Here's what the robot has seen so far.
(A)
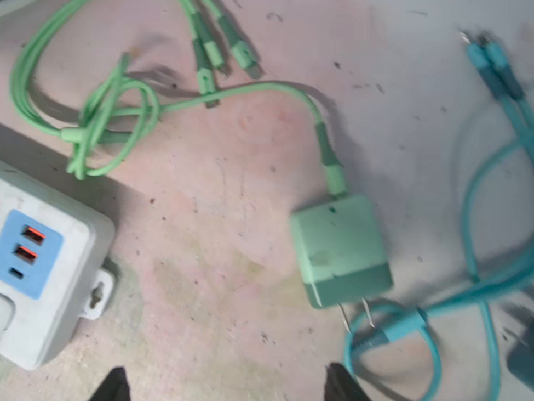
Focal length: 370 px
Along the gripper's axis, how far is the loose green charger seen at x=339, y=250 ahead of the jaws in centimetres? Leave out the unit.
8.1
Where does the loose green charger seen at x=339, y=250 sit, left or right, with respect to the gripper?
right
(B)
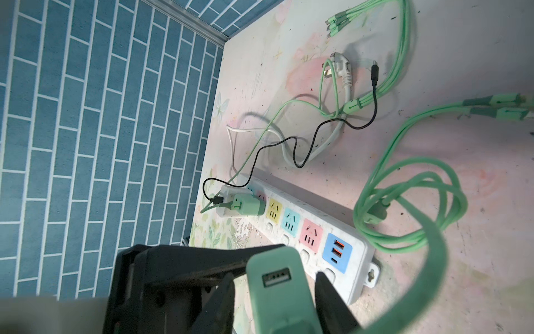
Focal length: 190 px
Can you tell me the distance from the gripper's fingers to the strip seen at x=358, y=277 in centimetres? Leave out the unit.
16.4
